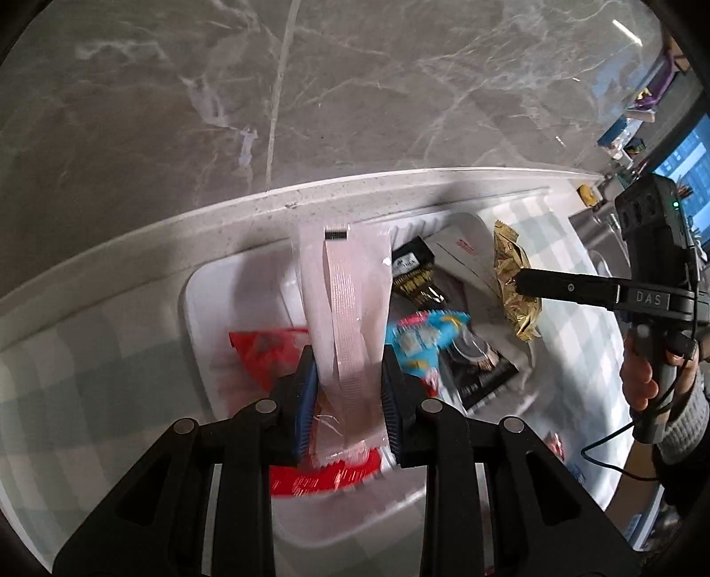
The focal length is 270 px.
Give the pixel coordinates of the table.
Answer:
[80, 354]

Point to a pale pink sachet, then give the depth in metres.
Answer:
[343, 302], 0.100 metres

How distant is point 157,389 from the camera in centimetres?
15.2

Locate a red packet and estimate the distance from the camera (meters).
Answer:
[265,350], 0.159 meters

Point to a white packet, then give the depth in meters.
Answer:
[465,249], 0.256 meters

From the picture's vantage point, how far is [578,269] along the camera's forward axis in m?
0.37

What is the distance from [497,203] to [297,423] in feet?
1.27

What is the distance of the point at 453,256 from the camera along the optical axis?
249 millimetres

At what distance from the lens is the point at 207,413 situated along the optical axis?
6.07 inches

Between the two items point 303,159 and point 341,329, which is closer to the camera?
point 341,329

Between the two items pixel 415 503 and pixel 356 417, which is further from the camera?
pixel 415 503

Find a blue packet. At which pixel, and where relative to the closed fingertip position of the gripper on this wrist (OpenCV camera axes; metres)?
[421, 337], offset (0.045, -0.003, 0.034)

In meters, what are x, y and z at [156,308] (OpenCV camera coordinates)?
(-0.145, 0.017, 0.168)

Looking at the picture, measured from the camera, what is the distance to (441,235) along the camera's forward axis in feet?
0.82

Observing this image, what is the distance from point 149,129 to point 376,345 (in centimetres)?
13.9

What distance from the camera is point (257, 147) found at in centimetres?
12.7

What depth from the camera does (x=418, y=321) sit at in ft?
0.56

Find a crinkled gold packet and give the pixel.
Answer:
[516,288]

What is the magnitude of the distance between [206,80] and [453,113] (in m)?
0.17

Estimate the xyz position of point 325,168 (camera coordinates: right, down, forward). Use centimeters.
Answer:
(-1.6, -7.9, 17.3)

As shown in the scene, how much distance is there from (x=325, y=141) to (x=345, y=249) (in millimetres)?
87

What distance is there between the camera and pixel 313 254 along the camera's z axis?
0.10 metres

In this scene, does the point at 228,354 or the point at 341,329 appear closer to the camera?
the point at 341,329
